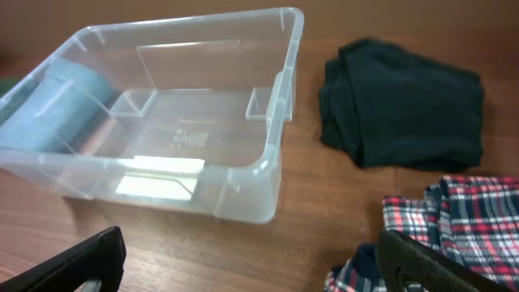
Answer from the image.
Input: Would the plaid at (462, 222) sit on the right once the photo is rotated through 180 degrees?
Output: No.
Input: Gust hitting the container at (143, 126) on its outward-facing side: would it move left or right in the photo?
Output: Right.
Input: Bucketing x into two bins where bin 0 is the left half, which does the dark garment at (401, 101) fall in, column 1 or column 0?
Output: Column 1.
